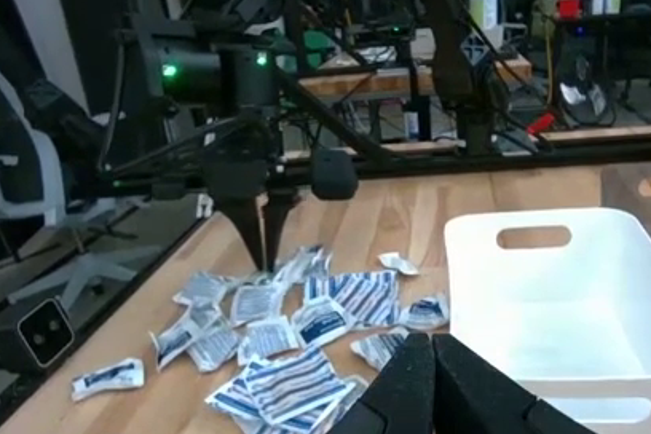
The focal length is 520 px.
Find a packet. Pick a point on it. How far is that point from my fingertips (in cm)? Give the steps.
Where the fingertips would meet: at (443, 361), depth ≈ 10.9 cm
Packet: at (123, 377), depth ≈ 39.1 cm
Forward = object depth − fingertip depth = 39.1 − 10.9 = 28.2 cm
Right of the fingertips ≈ -21.4 cm
Down from the fingertips ≈ 6.0 cm
Straight-line distance = √(forward² + right² + down²) = √(28.2² + (-21.4)² + 6.0²) = 35.9 cm
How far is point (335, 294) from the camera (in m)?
0.472
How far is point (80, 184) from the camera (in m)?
0.845
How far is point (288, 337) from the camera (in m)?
0.419
